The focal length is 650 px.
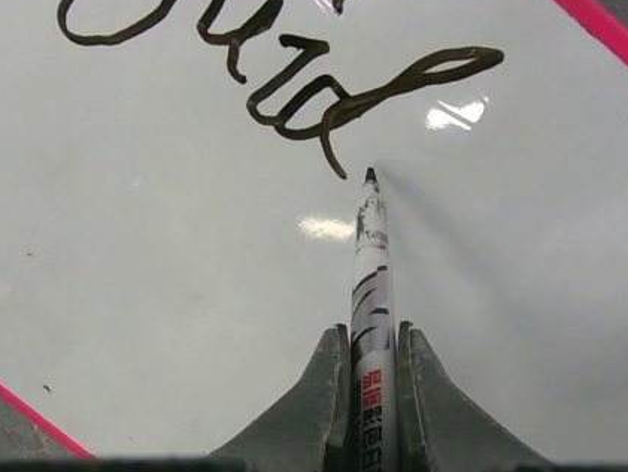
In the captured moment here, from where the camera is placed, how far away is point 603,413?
0.602 ft

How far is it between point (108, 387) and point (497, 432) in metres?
0.225

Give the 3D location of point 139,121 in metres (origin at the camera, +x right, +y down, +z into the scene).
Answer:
(-0.054, -0.036, 0.214)

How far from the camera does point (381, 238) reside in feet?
0.508

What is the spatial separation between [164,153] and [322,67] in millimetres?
63

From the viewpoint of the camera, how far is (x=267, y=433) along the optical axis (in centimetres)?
8.6

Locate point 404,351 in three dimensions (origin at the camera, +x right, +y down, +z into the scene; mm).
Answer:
(18, 22, 122)

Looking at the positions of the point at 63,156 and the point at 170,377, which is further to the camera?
the point at 170,377

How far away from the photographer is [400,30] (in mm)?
169

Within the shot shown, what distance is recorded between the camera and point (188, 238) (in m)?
0.224

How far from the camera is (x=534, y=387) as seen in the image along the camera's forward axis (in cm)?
18.9

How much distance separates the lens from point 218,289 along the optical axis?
22.7cm

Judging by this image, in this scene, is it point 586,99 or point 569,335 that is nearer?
point 586,99

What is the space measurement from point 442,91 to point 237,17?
6.2cm

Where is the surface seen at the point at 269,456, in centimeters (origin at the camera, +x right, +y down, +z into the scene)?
(-0.5, 2.6, 7.7)

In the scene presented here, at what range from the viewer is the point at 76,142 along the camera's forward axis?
0.228m

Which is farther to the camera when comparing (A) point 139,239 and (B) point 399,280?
(A) point 139,239

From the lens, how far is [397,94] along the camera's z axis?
0.570 feet

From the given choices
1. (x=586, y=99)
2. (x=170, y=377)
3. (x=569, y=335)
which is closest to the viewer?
(x=586, y=99)

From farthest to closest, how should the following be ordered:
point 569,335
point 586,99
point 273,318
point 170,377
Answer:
point 170,377 > point 273,318 > point 569,335 > point 586,99

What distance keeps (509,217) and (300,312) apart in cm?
7.8

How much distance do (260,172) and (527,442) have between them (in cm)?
12.0

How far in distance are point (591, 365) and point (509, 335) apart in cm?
2.5
